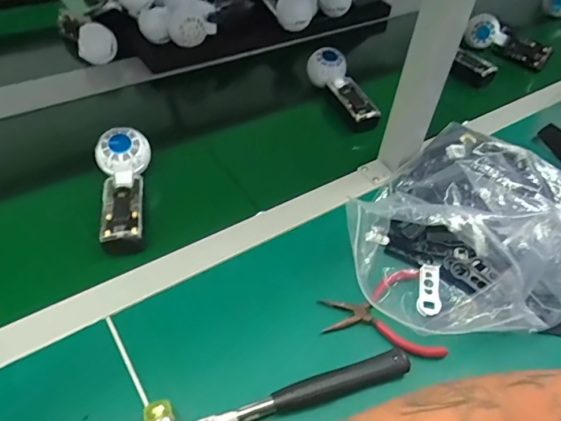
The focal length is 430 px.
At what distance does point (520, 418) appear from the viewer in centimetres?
27.0

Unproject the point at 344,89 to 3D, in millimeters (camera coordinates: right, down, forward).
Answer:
(102, -192, 692)

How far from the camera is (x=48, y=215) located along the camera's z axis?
59.0 cm

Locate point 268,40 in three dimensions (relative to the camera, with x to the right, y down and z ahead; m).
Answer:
(-0.023, -0.336, 0.857)

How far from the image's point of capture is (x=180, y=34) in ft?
2.387

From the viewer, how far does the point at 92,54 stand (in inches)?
28.63

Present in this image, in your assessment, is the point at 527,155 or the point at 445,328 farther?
the point at 527,155

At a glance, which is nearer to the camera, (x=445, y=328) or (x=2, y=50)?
(x=445, y=328)

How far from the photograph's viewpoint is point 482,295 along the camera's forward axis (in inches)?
17.78

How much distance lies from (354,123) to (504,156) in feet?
0.700

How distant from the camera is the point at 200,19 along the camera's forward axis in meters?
0.742

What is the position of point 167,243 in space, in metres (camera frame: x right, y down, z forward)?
(-0.158, 0.045, 0.603)

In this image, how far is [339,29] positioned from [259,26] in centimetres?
16.8

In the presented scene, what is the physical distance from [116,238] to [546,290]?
459 mm

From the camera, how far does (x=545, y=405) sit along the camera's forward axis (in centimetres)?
27.4

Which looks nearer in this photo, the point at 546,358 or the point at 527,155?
the point at 546,358

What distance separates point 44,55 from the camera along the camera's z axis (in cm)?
84.5

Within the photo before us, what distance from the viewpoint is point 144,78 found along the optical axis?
2.707 feet

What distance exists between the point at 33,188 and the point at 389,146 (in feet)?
1.591

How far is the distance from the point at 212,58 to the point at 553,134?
604mm

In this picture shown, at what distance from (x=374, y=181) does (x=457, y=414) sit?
0.354m

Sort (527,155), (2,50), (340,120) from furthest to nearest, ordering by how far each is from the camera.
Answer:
(2,50) → (340,120) → (527,155)

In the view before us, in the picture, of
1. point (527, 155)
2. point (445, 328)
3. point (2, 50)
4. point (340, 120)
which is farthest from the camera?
point (2, 50)
